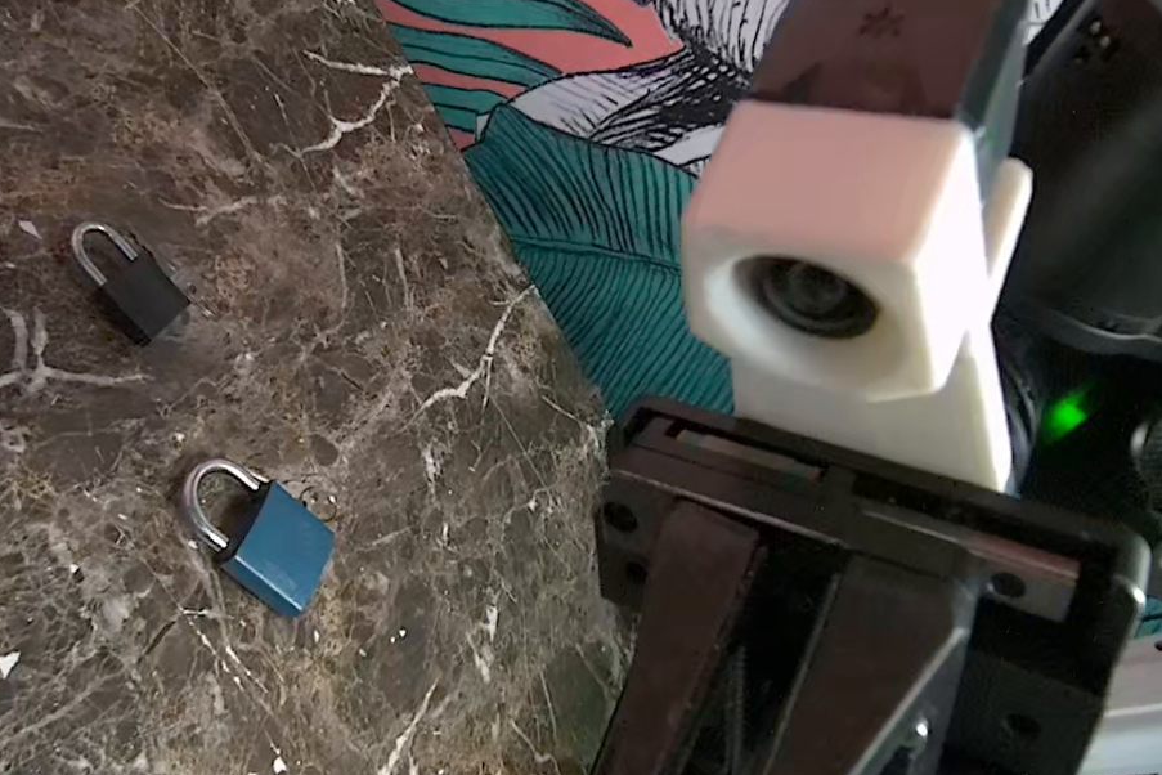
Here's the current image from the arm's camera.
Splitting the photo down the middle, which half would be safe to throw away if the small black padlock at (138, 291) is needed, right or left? right
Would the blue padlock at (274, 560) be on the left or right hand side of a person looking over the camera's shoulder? left
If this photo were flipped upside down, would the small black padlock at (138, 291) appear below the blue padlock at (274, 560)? yes
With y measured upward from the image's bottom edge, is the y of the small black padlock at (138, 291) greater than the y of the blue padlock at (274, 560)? yes
